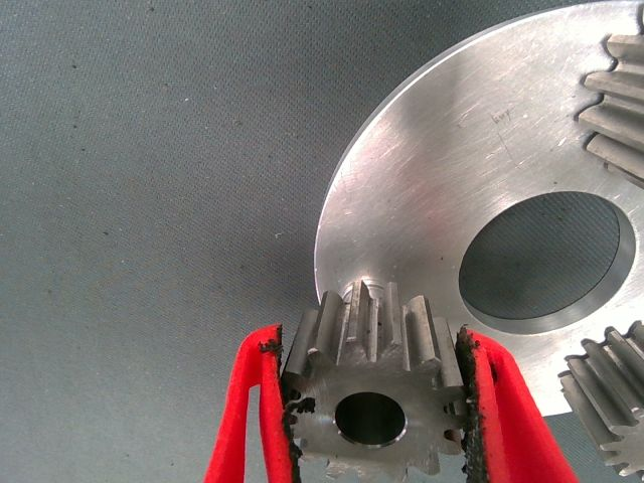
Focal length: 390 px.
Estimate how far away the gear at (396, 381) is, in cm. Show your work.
Real span: about 3.6 cm
Opposite edges: (283, 381), (461, 381)
Span in the image = 461 - 283 = 178 px
Depth = focal length * real span / span in the image = 390 * 3.6 / 178 = 7.9 cm
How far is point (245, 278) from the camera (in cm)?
13.2
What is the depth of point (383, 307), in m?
0.09
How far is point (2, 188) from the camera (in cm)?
11.8
